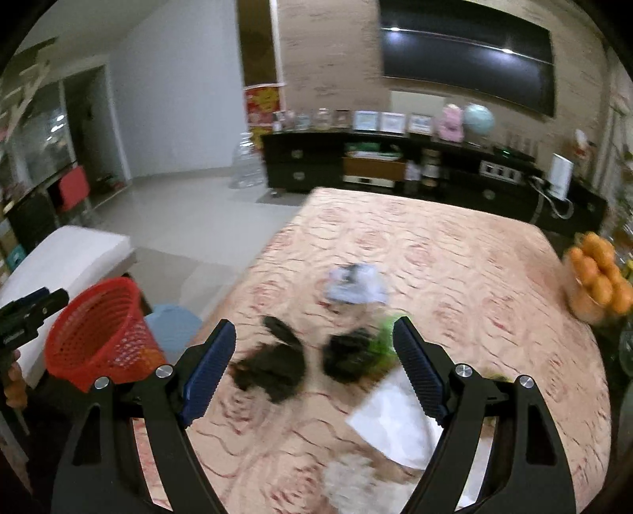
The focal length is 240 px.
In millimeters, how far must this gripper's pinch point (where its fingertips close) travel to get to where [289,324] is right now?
183

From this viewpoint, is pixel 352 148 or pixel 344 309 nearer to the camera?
pixel 344 309

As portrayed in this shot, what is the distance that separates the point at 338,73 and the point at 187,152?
1.732m

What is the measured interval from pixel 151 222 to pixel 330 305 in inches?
71.32

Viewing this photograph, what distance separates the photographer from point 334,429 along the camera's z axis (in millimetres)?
194

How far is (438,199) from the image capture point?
123.8 centimetres

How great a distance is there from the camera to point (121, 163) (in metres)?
2.537

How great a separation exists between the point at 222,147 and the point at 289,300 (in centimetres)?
215.7

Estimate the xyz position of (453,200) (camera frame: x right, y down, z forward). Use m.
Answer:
(0.737, -0.320, 1.119)

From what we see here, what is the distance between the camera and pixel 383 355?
0.715ft

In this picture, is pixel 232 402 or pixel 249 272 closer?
pixel 232 402

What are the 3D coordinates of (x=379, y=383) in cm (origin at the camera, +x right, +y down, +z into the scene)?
(7.0, 13.2, 23.1)

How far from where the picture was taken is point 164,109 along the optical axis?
6.155ft

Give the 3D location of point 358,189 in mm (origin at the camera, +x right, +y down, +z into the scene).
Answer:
(262, -418, 1389)

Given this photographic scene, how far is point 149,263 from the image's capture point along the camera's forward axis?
3.719ft

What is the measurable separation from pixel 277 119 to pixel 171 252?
1021 mm

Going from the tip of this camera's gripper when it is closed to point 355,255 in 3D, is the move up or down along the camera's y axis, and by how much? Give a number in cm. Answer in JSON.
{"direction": "up", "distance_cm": 4.5}

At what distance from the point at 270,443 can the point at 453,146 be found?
52.75 inches

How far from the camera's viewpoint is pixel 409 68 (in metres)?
1.042

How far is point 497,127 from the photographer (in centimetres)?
109.7

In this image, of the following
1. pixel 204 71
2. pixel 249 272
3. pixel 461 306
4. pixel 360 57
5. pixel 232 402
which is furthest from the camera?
pixel 204 71

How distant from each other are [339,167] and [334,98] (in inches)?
23.88

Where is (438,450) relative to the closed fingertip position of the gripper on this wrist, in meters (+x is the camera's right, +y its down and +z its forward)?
(0.031, 0.013, -0.087)

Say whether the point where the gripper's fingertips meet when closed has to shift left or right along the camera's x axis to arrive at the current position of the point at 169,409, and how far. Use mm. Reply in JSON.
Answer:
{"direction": "left", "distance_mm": 43}

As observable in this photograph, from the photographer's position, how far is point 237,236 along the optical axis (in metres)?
1.256

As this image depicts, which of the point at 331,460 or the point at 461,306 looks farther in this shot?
the point at 461,306

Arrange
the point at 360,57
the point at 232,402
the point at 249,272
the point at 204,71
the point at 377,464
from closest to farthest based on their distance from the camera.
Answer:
1. the point at 377,464
2. the point at 232,402
3. the point at 249,272
4. the point at 360,57
5. the point at 204,71
